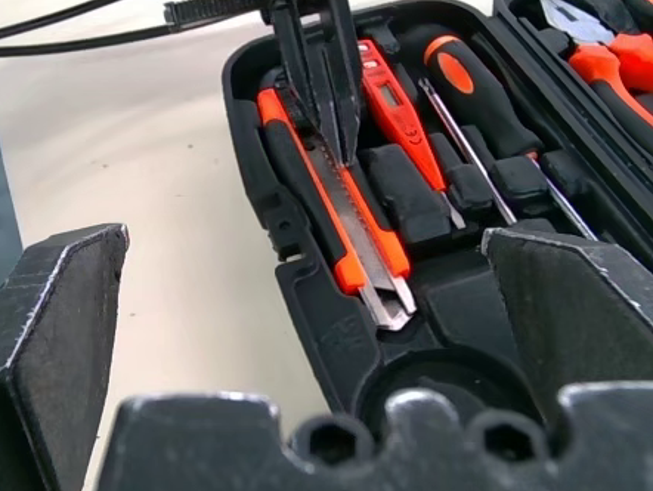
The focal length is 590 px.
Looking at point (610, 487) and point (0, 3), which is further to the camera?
point (0, 3)

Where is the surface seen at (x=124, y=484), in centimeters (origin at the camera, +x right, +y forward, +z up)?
(-1.6, 4.5, -1.9)

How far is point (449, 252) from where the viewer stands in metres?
0.240

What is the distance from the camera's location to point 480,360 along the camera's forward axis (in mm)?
206

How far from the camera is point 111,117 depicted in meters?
0.311

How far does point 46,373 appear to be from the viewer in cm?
6.2

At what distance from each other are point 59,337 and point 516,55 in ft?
0.874

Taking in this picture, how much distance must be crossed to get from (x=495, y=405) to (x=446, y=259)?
0.195 ft

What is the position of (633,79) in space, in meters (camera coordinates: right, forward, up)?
(0.140, 0.280, 0.077)

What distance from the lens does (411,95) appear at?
0.939 feet

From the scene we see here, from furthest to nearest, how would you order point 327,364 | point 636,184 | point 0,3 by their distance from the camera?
point 0,3
point 636,184
point 327,364

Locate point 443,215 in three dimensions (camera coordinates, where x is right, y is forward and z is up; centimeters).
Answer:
(4.6, 23.8, 1.2)

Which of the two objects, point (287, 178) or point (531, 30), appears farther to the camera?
point (531, 30)

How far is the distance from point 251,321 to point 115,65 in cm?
19.2

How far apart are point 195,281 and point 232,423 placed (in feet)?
0.678

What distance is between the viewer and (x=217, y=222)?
269 millimetres

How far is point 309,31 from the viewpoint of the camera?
0.796ft

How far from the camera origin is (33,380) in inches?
2.34

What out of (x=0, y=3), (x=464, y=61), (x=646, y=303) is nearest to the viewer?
(x=646, y=303)

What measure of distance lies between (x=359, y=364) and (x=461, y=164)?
0.102m

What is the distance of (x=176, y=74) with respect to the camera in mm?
329

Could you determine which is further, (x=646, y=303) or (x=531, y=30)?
(x=531, y=30)

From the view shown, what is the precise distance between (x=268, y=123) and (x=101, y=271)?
0.615 feet
